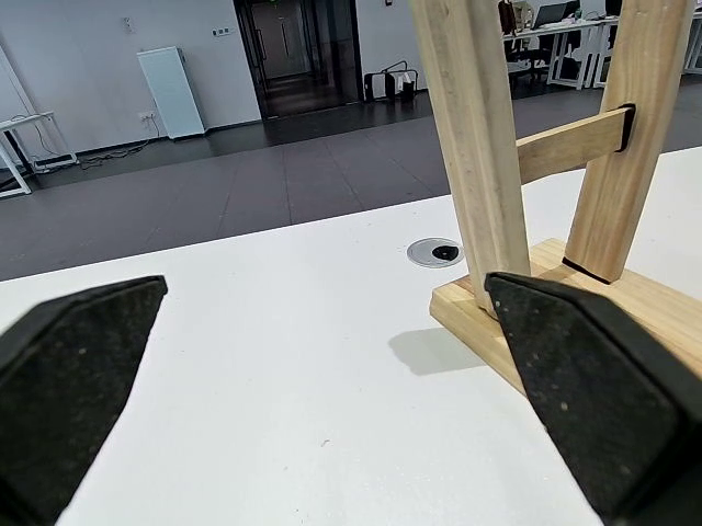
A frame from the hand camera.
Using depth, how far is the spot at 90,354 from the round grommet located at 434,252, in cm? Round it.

35 centimetres

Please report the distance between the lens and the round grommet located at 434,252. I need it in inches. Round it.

15 inches

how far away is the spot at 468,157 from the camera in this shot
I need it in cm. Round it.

19 centimetres

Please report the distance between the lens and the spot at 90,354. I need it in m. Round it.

0.07 metres

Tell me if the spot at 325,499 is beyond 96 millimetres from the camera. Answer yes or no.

yes

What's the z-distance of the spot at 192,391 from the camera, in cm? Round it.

26 centimetres

